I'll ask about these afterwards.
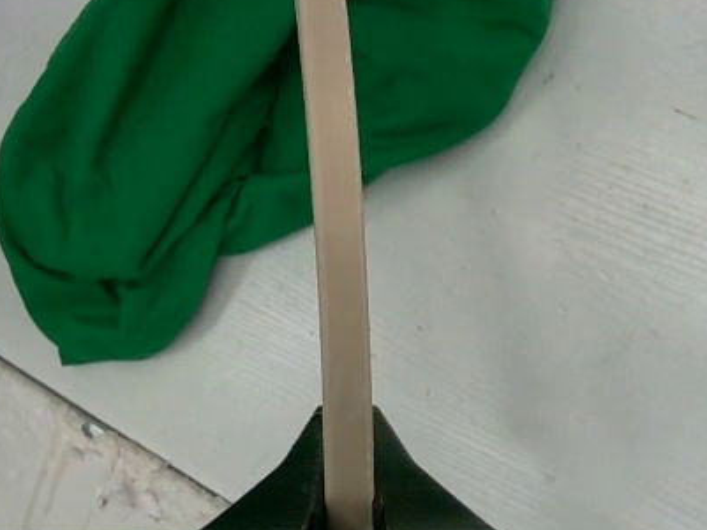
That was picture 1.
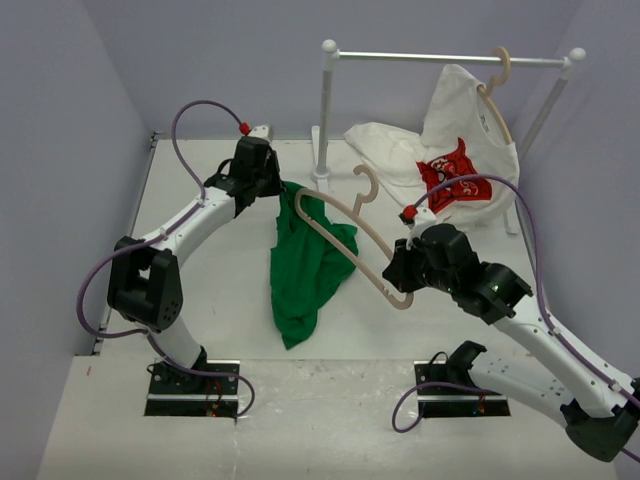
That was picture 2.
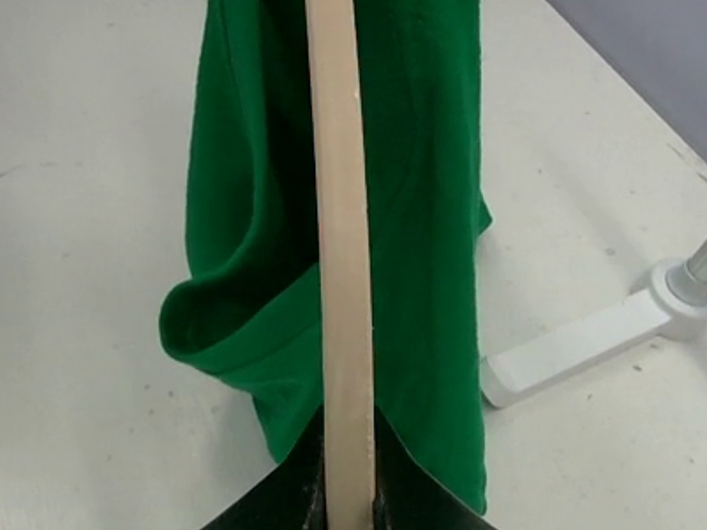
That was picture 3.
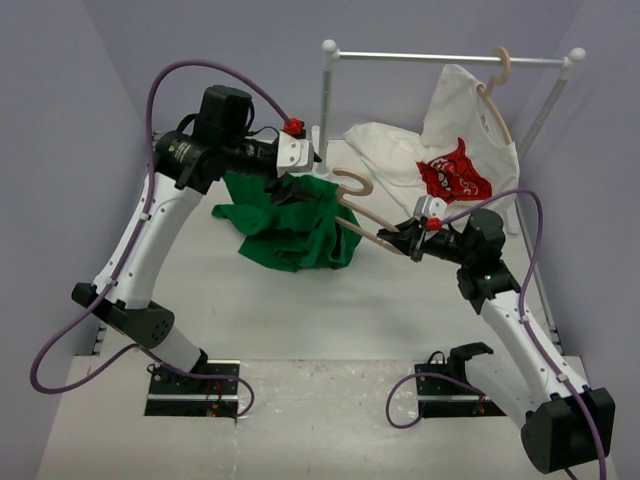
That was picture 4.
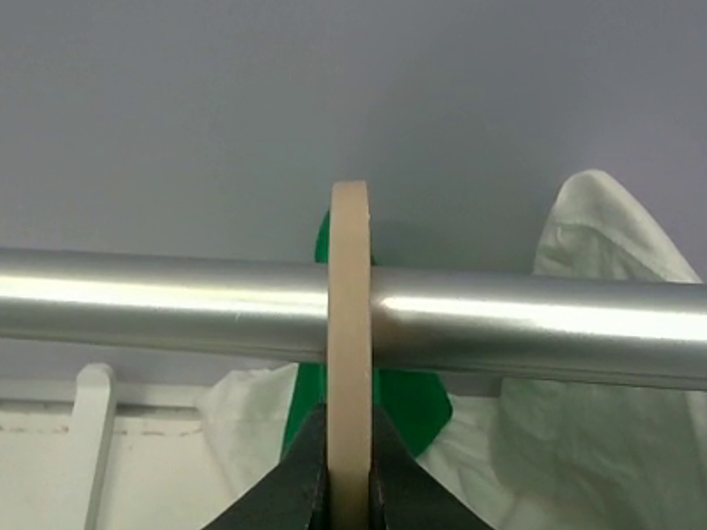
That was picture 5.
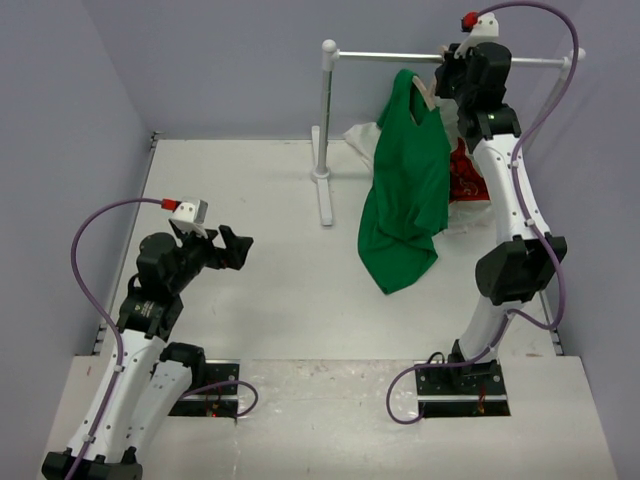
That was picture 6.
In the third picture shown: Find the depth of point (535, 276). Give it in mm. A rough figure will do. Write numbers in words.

Five hundred nineteen millimetres.

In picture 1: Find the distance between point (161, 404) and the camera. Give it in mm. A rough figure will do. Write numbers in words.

Three hundred eighty-seven millimetres.

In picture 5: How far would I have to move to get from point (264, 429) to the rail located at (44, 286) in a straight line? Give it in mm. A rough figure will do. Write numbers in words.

Four hundred eleven millimetres.

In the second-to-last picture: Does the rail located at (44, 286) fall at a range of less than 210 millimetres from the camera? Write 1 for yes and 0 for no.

1

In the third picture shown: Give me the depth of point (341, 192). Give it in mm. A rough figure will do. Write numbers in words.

Ninety-eight millimetres.

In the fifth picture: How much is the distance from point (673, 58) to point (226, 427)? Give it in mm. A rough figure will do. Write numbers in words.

Three hundred ninety millimetres.

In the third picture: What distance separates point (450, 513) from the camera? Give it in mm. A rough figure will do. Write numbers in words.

Eighty-nine millimetres.

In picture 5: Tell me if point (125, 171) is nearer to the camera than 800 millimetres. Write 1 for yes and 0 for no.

1

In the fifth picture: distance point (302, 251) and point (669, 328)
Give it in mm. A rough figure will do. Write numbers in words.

Three hundred fifty-two millimetres.

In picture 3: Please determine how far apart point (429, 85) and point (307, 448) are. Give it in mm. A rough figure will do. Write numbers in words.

Eighty-seven millimetres.

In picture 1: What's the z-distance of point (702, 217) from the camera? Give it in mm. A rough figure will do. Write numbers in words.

Three hundred seven millimetres.

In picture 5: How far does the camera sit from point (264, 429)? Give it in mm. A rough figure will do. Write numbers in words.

Five hundred thirty-two millimetres.

